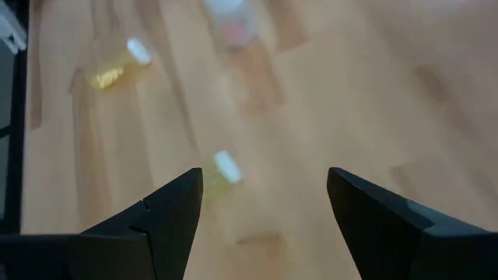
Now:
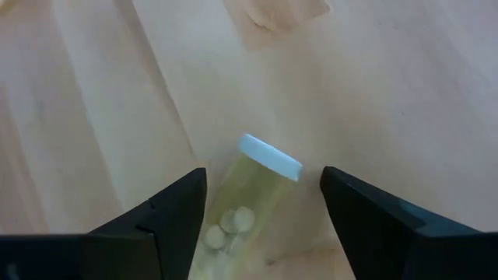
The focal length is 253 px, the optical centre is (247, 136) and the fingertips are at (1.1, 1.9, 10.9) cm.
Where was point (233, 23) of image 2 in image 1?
[235, 104]
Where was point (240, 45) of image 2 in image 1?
[237, 116]
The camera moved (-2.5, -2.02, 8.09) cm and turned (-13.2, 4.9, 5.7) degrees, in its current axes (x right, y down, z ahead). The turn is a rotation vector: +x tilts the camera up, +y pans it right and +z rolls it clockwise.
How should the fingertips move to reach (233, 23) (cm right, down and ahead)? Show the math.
In image 1: (235, 104)
Lens distortion: small
Corrected for the turn = (235, 104) rotated by (13.2, -4.9, -5.7) degrees = (205, 44)
Disparity in x = 205 - 233 = -28 px
Pixels from centre = 205 - 247 = -42 px
Depth = (focal length * move right - pixels from centre * move ahead) / disparity = (253 * (-2.5) - (-42) * 8.09) / (-28) = (-632.5 - (-339.78)) / (-28) = -292.72 / (-28) = 10.5 cm
Right of the camera = (x - centre x) * depth / focal length = (233 - 247) * 10.5 / 253 = -0.6 cm
Down from the camera = (y - centre y) * depth / focal length = (23 - 136) * 10.5 / 253 = -4.7 cm
Offset = (right, down, depth) - fingertips = (-0.6, -4.7, 10.5) - (1.1, 1.9, 10.9) = (-1.7, -6.6, -0.4) cm
Between the fingers? no
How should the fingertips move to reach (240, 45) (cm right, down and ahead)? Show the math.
In image 1: (237, 116)
Lens distortion: small
Corrected for the turn = (237, 116) rotated by (13.2, -4.9, -5.7) degrees = (209, 57)
Disparity in x = 209 - 240 = -31 px
Pixels from centre = 209 - 247 = -38 px
Depth = (focal length * move right - pixels from centre * move ahead) / disparity = (253 * (-2.5) - (-38) * 8.09) / (-31) = (-632.5 - (-307.42)) / (-31) = -325.08 / (-31) = 10.5 cm
Right of the camera = (x - centre x) * depth / focal length = (240 - 247) * 10.5 / 253 = -0.3 cm
Down from the camera = (y - centre y) * depth / focal length = (45 - 136) * 10.5 / 253 = -3.8 cm
Offset = (right, down, depth) - fingertips = (-0.3, -3.8, 10.5) - (1.1, 1.9, 10.9) = (-1.4, -5.7, -0.4) cm
Between the fingers? no
